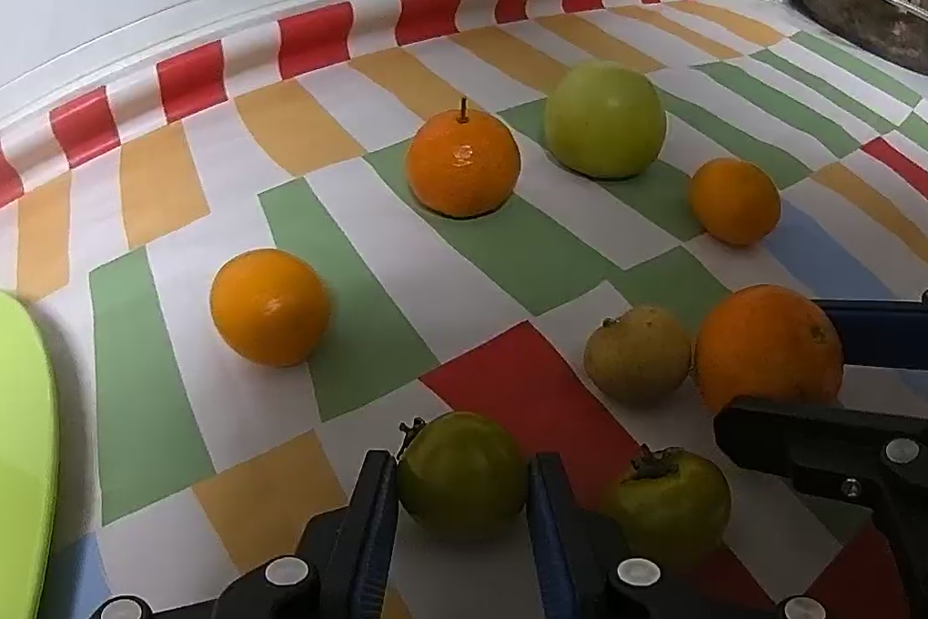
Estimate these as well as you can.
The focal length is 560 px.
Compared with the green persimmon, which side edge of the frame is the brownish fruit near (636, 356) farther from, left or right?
left

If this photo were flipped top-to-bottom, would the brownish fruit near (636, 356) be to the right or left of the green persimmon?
right

